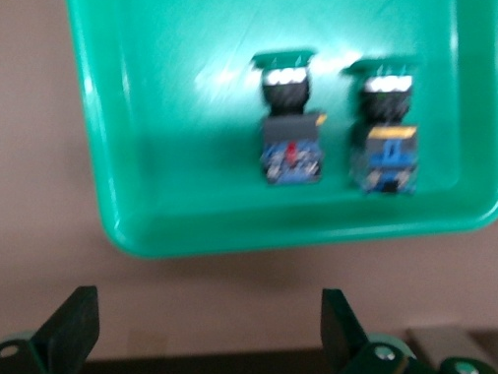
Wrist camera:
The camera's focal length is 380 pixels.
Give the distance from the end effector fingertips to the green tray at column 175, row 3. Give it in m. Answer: 0.180 m
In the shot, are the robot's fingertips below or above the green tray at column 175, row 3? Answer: below
